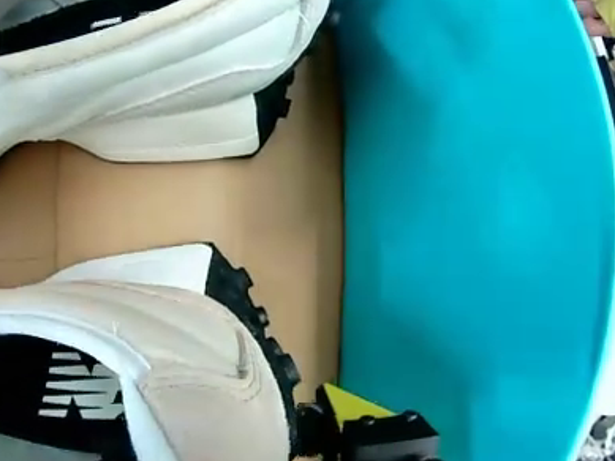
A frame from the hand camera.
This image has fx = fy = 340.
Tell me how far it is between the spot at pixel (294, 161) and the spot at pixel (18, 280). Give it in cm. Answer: 15.4 cm
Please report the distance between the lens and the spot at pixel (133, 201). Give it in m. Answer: 0.139 m
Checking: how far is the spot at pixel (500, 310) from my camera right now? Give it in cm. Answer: 8.0 cm
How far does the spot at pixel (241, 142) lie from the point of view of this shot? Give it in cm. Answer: 14.3 cm
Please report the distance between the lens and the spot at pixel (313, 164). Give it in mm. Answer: 170 mm
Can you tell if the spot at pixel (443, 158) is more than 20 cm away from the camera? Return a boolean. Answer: False
